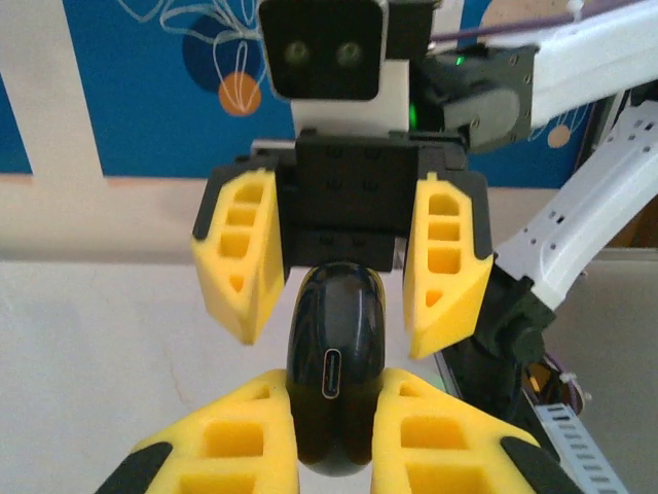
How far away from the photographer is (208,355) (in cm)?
48.4

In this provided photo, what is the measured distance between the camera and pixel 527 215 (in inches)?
27.88

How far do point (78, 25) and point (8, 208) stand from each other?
1.086ft

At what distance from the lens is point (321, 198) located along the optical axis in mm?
182

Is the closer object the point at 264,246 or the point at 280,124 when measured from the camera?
the point at 264,246

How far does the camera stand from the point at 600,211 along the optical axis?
34.3cm

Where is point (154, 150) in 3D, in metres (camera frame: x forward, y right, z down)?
(0.637, -0.278, -0.149)

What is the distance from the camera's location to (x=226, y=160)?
2.122ft

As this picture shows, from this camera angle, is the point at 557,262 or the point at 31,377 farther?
the point at 31,377

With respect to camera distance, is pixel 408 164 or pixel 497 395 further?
pixel 497 395

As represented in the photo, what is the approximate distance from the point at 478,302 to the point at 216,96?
571 mm

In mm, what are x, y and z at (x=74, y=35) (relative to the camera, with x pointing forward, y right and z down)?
(562, -359, -293)

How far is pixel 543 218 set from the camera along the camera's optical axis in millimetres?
375

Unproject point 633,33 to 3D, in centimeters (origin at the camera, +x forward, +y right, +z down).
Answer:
(27.0, 20.4, -14.2)

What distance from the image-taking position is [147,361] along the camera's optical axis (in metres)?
0.47

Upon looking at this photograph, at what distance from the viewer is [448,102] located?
228 millimetres

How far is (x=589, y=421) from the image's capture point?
1.385ft

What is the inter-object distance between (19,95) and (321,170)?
651 mm

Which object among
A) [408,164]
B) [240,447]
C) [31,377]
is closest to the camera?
[240,447]

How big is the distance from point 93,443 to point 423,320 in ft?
1.30

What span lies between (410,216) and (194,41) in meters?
0.53

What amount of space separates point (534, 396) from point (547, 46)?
14.35 inches

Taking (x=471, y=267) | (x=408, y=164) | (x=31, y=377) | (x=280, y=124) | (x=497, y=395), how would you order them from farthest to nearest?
(x=280, y=124) → (x=31, y=377) → (x=497, y=395) → (x=408, y=164) → (x=471, y=267)
